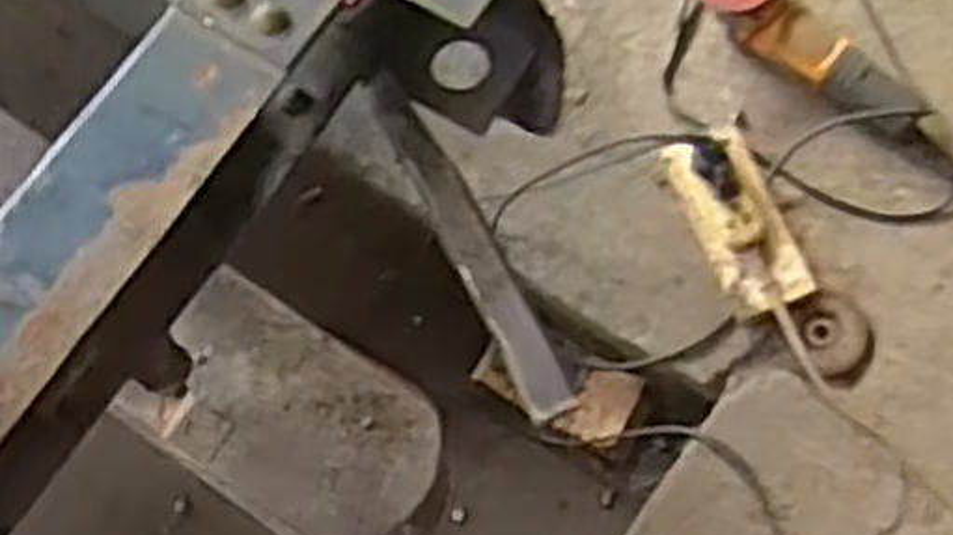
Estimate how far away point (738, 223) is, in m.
1.262
